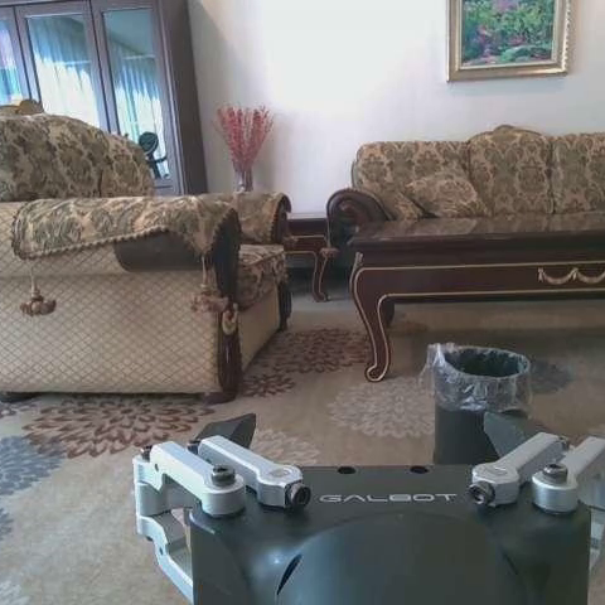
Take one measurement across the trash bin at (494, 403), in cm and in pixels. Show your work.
Physical size ≈ 20.5 cm
Opposite edges: (435, 403), (528, 403)
Apparent size = 528 − 435 = 93 px
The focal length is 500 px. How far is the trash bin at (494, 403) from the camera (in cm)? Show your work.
Distance from the camera = focal length × physical size / apparent size = 500 × 20.5 / 93 = 110.2 cm
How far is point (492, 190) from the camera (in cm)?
323.8
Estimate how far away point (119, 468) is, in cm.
127.3
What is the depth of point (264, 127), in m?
3.517
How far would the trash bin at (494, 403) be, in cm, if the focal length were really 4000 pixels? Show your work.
Distance from the camera = focal length × physical size / apparent size = 4000 × 20.5 / 93 = 881.7 cm
